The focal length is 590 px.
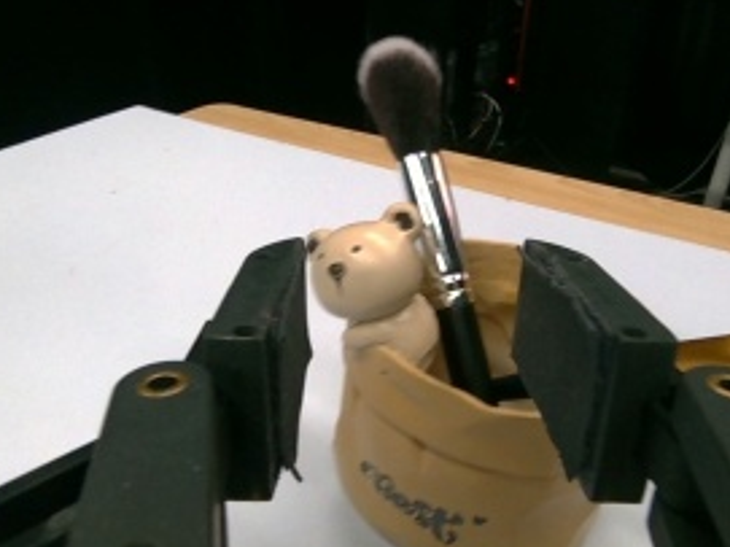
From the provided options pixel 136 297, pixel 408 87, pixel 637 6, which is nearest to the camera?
pixel 408 87

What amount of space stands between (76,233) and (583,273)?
34.9 cm

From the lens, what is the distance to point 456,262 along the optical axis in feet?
0.543

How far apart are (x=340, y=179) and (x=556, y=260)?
333mm

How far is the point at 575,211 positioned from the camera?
38.8cm

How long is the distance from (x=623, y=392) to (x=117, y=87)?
1.402 m

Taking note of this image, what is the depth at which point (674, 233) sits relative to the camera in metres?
0.365

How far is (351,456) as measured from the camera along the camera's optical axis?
168mm

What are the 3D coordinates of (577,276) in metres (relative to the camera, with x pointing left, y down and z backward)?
(-0.032, 0.000, -0.089)

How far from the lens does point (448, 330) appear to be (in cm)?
16.3

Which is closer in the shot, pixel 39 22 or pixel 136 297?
pixel 136 297

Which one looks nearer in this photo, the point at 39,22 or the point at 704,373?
the point at 704,373

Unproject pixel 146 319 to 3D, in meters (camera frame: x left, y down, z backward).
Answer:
(0.107, 0.022, -0.286)

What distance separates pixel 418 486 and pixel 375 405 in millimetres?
23

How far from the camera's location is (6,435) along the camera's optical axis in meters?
0.225

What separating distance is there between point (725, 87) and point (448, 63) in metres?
0.691

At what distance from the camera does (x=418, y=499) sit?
0.149 meters

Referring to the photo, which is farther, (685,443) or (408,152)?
(408,152)

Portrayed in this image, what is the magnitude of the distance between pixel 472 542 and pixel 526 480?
27 mm

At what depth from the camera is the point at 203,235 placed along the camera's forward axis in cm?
35.5

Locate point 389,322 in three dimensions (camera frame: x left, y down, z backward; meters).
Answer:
(-0.006, 0.012, -0.141)

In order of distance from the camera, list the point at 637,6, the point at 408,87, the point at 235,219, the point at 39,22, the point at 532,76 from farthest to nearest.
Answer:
the point at 532,76 > the point at 637,6 > the point at 39,22 > the point at 235,219 > the point at 408,87

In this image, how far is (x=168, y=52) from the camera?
1.365 metres
